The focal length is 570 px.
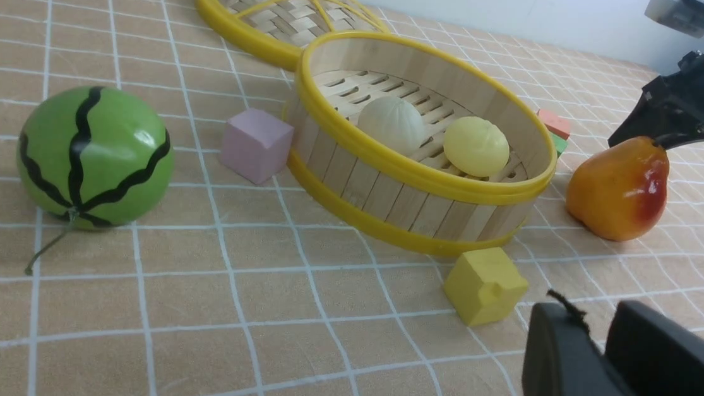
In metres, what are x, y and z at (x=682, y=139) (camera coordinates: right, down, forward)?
(0.286, -0.050, 0.488)

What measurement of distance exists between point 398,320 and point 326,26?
363 millimetres

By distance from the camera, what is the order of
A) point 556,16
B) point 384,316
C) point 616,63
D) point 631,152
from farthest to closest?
point 616,63
point 556,16
point 631,152
point 384,316

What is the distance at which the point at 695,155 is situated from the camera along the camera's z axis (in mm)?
791

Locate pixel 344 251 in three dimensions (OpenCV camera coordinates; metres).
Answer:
(-0.005, 0.036, 0.380)

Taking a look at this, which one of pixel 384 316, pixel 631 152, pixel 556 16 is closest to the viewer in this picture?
pixel 384 316

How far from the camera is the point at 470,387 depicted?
0.325 meters

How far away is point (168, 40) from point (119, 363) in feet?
1.104

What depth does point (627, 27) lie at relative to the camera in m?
1.016

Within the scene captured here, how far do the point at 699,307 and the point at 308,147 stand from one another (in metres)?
0.352

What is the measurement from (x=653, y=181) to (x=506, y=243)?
0.139 metres

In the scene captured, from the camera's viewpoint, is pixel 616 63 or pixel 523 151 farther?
pixel 616 63

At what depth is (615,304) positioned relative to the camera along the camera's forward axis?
1.427ft

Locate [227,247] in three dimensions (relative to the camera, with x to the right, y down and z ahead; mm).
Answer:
(-75, 30, 346)

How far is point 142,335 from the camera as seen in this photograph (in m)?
0.281

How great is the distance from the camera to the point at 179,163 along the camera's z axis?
0.392m

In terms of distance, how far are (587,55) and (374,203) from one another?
0.789m

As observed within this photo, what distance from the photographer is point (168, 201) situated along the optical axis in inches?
14.18

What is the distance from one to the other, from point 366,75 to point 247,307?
294 mm

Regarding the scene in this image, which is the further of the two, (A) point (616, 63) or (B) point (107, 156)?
(A) point (616, 63)

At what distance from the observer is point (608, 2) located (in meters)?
0.960

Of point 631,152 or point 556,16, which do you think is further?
point 556,16

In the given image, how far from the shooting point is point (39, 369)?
0.252 meters
